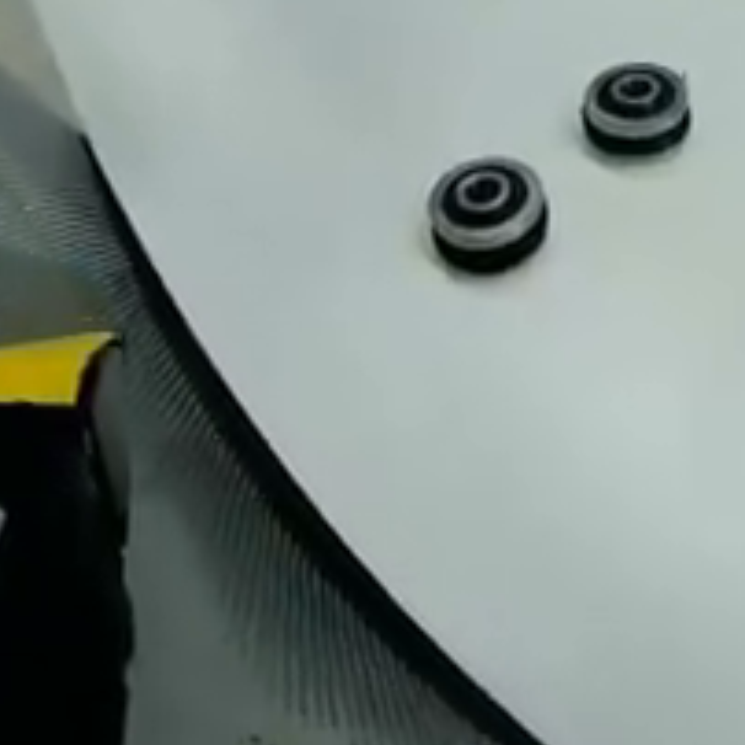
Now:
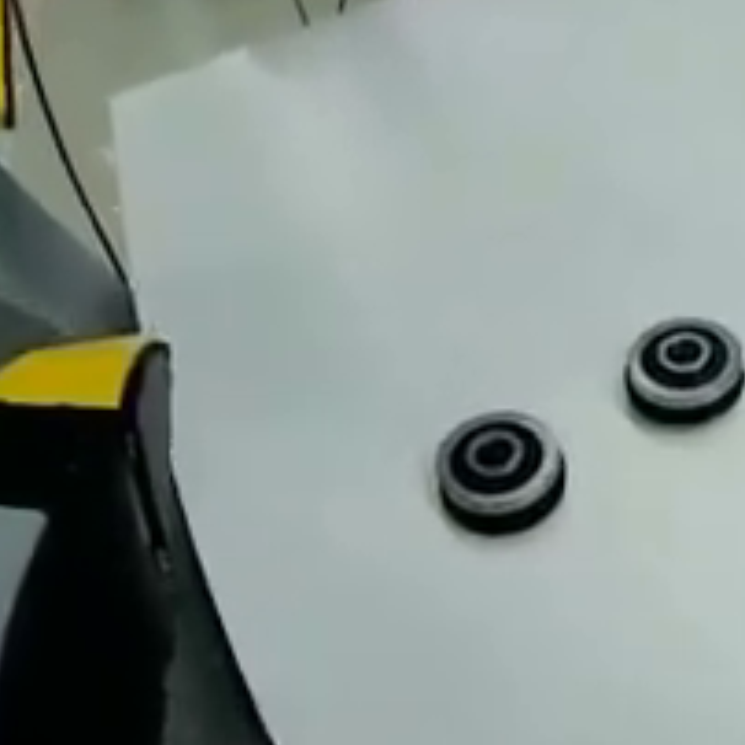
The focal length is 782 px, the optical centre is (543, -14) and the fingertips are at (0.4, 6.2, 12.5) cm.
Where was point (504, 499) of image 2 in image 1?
[496, 232]
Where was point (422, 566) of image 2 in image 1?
[424, 311]
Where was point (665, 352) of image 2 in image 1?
[619, 90]
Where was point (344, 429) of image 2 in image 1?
[327, 202]
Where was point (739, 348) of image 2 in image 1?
[683, 84]
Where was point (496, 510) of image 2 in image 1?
[489, 245]
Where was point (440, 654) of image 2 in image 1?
[465, 389]
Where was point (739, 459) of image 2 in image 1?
[700, 185]
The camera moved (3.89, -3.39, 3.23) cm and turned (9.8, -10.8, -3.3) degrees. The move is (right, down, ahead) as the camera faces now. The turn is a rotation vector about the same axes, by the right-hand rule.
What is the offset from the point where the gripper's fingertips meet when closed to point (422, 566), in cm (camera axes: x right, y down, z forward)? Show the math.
Match in image 1: (424, 311)
Lens distortion: too large to triangulate
Depth by eye ≈ 20.0 cm
Right of the camera ≈ -3.9 cm
Down from the camera ≈ 18.8 cm
Offset = (right, down, depth) − fingertips = (-3.9, 18.8, 20.0) − (0.4, 6.2, 12.5) = (-4.3, 12.6, 7.5) cm
Between the fingers? no
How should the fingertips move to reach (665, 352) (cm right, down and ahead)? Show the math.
Match in image 1: (619, 90)
Lens distortion: too large to triangulate
Depth by eye ≈ 25.7 cm
Right of the camera ≈ 4.4 cm
Down from the camera ≈ 13.2 cm
Offset = (right, down, depth) − fingertips = (4.4, 13.2, 25.7) − (0.4, 6.2, 12.5) = (4.0, 7.0, 13.2) cm
Between the fingers? no
